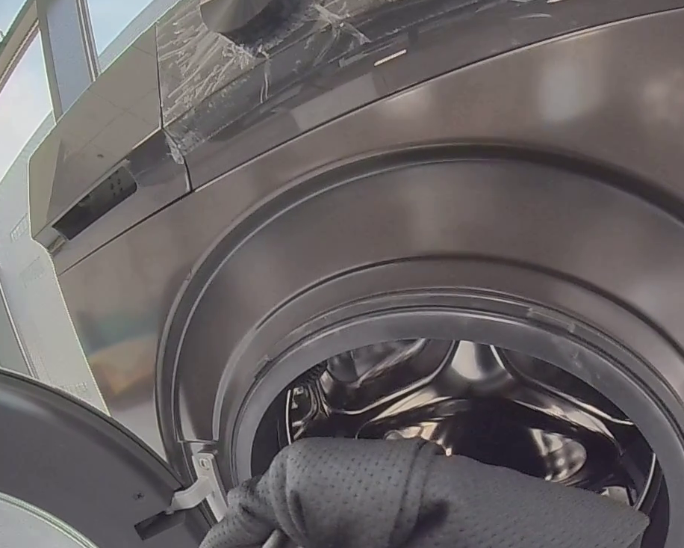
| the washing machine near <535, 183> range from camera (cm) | 15.2 |
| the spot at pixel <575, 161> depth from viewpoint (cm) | 14.1 |
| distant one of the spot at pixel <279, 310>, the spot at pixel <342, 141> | spot at pixel <279, 310> |
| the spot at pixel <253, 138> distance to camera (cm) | 19.1 |
